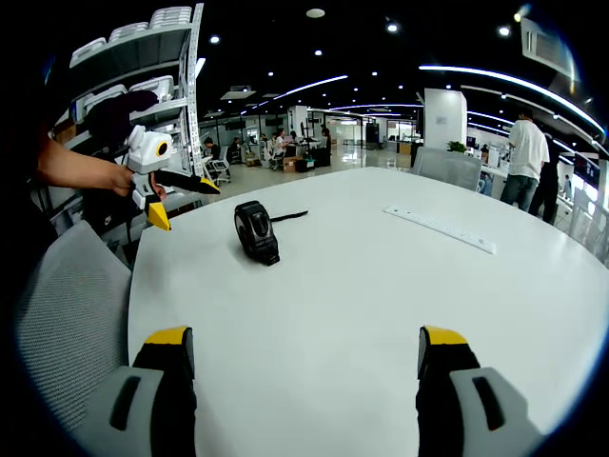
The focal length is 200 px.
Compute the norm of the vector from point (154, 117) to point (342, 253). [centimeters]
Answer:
about 129.8 cm
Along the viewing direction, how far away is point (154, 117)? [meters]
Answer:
about 0.778 m
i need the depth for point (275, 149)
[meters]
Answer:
about 5.141 m
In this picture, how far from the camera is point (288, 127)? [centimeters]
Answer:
about 569.9 cm
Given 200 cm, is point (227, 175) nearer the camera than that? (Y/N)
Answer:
N
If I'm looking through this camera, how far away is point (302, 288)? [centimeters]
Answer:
about 26.1 cm
